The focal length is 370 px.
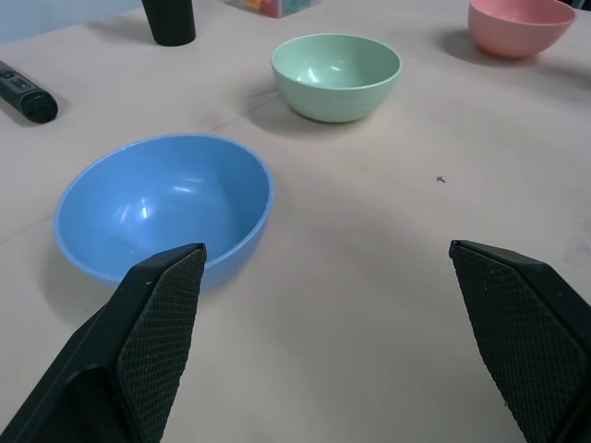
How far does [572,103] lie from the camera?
408 millimetres

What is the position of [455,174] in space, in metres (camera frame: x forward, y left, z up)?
(0.327, -0.145, 0.044)

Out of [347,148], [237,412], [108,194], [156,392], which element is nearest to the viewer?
[156,392]

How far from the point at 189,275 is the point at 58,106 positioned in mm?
434

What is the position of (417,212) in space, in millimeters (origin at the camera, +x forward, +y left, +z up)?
(296, -100, 9)

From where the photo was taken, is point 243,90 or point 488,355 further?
point 243,90

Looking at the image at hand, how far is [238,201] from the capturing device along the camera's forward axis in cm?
27.7

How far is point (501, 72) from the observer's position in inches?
18.20

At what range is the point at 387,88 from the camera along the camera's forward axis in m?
0.343

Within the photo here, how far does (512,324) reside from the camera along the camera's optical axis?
0.075 metres

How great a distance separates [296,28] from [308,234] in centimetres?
44.0

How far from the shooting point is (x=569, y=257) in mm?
267

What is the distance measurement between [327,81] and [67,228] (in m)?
0.318

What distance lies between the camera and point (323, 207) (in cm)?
29.9

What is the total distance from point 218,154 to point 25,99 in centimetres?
25.6

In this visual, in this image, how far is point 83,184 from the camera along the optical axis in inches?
9.65

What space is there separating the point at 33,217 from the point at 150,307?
29.6cm

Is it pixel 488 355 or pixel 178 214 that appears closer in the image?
pixel 488 355

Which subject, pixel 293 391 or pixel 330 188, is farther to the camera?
pixel 330 188

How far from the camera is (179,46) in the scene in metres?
0.535

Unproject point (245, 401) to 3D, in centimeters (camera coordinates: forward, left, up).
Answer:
(19.9, 2.7, -9.7)

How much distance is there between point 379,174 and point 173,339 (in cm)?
27.8

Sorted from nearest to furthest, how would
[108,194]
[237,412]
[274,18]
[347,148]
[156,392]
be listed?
1. [156,392]
2. [237,412]
3. [108,194]
4. [347,148]
5. [274,18]
